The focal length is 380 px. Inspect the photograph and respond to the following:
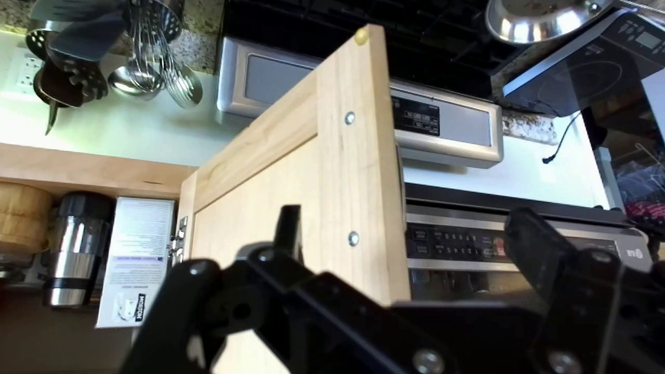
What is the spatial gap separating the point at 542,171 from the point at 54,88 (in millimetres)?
1351

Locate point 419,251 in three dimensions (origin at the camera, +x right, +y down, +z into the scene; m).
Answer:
(0.113, 0.084, 0.507)

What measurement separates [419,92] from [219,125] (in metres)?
0.508

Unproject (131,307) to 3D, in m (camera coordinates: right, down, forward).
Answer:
(-0.253, 0.149, 0.474)

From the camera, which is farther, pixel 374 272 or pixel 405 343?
pixel 374 272

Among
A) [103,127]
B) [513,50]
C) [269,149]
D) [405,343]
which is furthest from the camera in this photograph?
[513,50]

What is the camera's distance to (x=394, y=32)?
3.171 feet

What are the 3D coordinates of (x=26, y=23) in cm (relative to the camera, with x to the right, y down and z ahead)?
(-64.3, -34.4, 79.6)

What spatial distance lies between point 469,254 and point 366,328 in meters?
0.499

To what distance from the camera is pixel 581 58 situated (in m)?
1.029

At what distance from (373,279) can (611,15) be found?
40.53 inches

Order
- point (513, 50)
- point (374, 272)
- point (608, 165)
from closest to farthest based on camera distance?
point (374, 272)
point (513, 50)
point (608, 165)

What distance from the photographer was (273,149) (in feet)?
1.026

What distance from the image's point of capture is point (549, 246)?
5.07 inches

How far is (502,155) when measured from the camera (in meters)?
1.055

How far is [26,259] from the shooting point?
0.543 meters

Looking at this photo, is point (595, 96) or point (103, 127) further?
point (595, 96)

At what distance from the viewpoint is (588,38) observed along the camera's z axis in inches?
37.54

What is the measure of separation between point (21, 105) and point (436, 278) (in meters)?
0.839

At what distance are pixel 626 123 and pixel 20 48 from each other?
1909mm

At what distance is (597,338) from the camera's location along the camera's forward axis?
7.5 centimetres

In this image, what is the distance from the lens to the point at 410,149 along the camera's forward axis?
96.6 cm

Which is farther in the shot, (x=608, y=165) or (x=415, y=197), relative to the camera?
(x=608, y=165)
